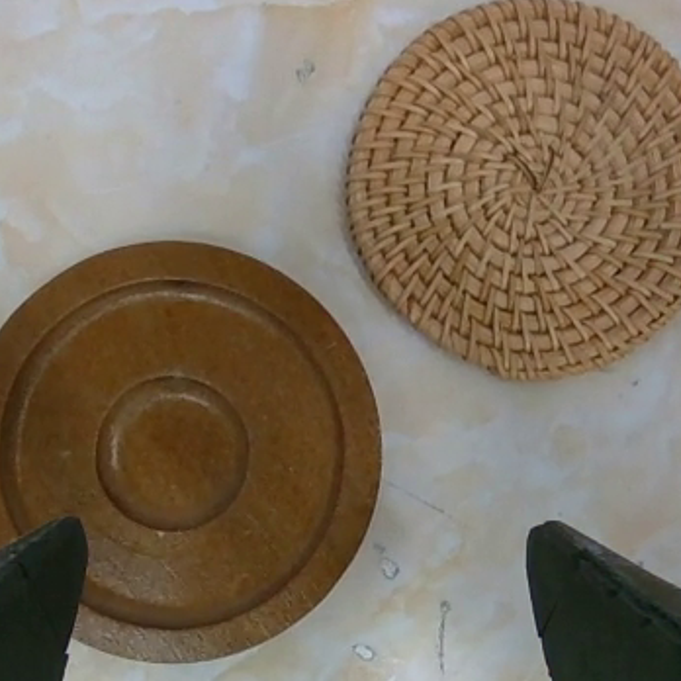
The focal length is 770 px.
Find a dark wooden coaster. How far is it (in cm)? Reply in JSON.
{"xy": [171, 398], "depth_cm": 20.1}
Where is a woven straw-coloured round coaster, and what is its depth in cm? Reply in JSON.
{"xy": [537, 169], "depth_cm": 19.8}
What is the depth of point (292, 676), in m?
0.209
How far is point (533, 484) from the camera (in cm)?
20.6
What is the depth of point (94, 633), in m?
0.200
